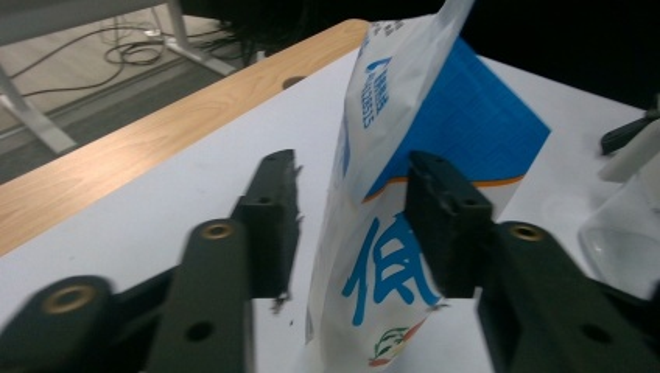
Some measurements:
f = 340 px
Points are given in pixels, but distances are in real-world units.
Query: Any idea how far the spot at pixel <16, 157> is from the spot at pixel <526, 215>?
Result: About 1.571 meters
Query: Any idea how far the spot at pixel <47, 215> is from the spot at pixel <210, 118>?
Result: About 0.172 meters
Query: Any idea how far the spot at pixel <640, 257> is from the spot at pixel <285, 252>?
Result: About 0.309 meters
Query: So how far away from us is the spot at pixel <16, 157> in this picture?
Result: About 1.188 meters
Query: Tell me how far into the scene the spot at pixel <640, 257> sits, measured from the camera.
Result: About 0.261 meters
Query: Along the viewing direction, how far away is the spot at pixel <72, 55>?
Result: About 1.681 meters
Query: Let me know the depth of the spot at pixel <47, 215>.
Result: About 0.271 meters
